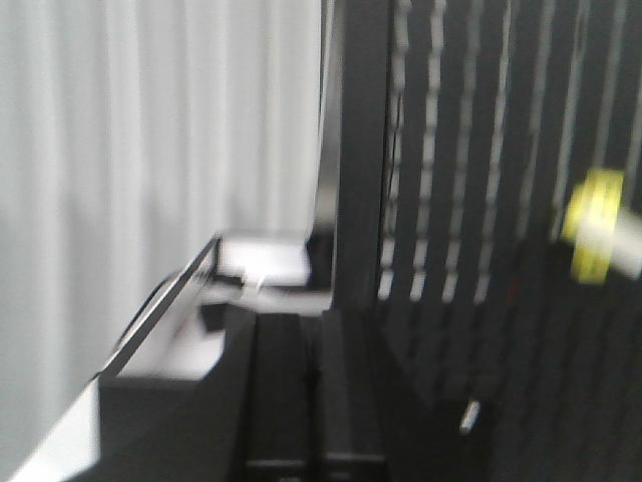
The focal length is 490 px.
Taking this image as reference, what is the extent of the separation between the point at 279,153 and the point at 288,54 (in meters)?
0.194

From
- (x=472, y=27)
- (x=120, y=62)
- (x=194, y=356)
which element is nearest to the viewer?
(x=472, y=27)

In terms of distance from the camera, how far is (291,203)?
1018 millimetres

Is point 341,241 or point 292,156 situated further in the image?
point 292,156

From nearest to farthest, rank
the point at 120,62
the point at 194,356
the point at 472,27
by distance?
the point at 472,27 → the point at 194,356 → the point at 120,62

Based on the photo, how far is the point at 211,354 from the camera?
17.87 inches

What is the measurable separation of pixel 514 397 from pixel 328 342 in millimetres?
200

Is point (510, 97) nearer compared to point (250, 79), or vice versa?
point (510, 97)

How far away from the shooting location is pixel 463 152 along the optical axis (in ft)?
0.772

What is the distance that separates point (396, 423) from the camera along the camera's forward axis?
7.6 centimetres

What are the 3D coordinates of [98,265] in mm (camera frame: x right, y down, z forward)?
(-428, 93, 1016)

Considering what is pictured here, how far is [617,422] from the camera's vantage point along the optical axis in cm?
26.0

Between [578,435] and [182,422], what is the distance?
0.850 ft

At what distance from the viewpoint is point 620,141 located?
235mm

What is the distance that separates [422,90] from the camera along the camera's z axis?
0.229 m

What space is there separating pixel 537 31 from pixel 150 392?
0.278 m

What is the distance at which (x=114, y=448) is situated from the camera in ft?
0.970

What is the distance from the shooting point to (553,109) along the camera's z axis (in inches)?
9.10

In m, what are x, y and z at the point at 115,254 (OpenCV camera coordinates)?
(-0.389, 0.070, 1.003)

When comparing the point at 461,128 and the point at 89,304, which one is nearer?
the point at 461,128

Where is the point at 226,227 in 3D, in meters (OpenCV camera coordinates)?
(-0.170, 0.016, 1.020)

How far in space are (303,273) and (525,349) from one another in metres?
0.453

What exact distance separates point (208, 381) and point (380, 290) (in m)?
0.171
